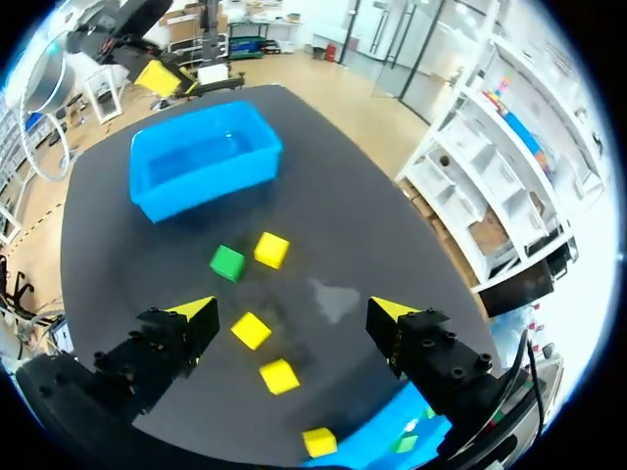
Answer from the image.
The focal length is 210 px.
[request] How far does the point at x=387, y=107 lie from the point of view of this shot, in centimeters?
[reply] approx. 213.0cm
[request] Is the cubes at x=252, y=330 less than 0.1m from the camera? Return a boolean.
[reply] false
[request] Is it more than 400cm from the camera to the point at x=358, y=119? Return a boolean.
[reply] false
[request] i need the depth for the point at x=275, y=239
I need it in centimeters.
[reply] approx. 25.2cm
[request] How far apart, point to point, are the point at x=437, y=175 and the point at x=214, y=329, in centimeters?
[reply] approx. 153.9cm
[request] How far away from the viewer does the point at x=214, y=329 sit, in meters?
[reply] approx. 0.094m
